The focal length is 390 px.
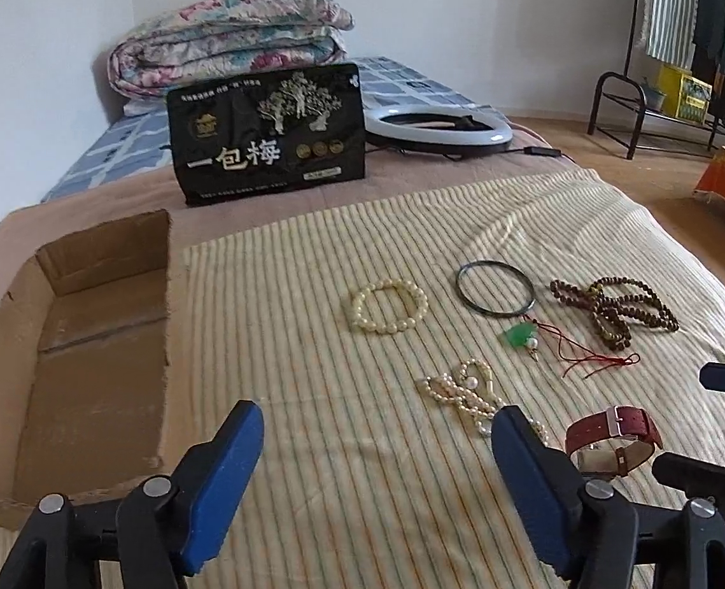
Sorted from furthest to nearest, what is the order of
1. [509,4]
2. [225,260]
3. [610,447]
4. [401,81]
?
[509,4] → [401,81] → [225,260] → [610,447]

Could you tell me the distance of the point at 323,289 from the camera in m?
0.324

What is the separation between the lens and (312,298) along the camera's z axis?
317mm

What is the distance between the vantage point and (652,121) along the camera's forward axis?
1770 millimetres

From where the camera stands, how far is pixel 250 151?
1.411 feet

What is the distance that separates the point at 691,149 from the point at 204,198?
2.843 m

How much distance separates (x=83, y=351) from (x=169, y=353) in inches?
5.73

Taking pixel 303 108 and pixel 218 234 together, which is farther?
pixel 303 108

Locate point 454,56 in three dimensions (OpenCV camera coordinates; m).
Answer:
(0.415, -1.106, 1.548)

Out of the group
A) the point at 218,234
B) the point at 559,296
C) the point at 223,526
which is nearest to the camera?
the point at 223,526

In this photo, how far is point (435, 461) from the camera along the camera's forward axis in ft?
0.698

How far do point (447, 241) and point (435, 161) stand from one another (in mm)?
206

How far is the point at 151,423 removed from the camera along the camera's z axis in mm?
225

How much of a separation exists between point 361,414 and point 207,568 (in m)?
0.135

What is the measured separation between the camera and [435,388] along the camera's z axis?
250 mm

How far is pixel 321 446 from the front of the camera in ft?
0.726

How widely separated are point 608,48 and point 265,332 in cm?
240.1

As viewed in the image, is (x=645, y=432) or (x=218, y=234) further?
(x=218, y=234)

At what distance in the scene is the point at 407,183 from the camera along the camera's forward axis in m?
0.474

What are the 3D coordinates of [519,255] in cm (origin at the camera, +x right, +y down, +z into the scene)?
(15.1, -3.9, 35.6)

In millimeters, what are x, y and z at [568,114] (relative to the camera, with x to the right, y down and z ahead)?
(1158, -1037, 1850)

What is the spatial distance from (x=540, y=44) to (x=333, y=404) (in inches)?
81.97

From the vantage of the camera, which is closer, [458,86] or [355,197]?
[355,197]
